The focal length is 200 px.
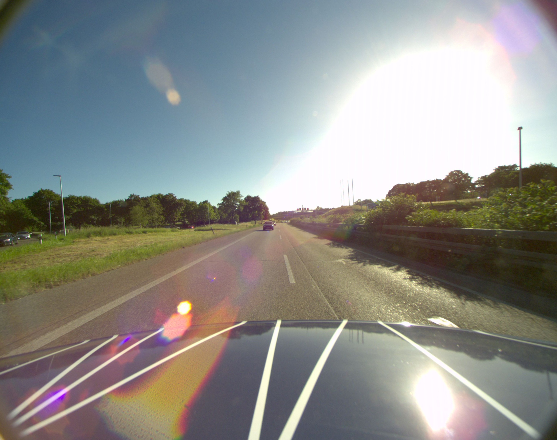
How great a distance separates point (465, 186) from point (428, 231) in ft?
326

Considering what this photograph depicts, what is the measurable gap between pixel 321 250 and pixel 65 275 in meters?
9.67

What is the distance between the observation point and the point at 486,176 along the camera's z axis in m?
68.7

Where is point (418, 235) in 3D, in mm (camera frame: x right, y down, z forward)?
(5480, 535, 7737)

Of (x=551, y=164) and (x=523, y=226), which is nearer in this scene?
(x=523, y=226)

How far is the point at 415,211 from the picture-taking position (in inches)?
405

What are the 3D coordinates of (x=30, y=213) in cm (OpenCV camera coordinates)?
(-7696, -259, 6053)

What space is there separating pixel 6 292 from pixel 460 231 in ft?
40.6

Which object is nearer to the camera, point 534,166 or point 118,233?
point 118,233

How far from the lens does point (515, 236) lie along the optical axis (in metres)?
4.44

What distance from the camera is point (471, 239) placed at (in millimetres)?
5327

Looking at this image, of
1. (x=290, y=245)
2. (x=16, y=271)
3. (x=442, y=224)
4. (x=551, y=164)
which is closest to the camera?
(x=442, y=224)

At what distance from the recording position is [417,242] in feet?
23.5

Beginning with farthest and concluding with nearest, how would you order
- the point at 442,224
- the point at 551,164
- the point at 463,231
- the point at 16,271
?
the point at 551,164 > the point at 16,271 > the point at 442,224 > the point at 463,231

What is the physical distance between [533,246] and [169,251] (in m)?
13.4

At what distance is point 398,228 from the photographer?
858 centimetres

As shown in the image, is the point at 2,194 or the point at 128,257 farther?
the point at 2,194

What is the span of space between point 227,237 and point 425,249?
18.5 meters

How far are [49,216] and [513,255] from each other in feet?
381

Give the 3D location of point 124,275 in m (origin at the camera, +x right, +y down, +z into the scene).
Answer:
(-5.27, 1.79, 6.63)

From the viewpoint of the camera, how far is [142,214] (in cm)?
4166

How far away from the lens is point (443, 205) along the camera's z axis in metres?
77.1

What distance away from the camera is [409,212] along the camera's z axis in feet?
31.5
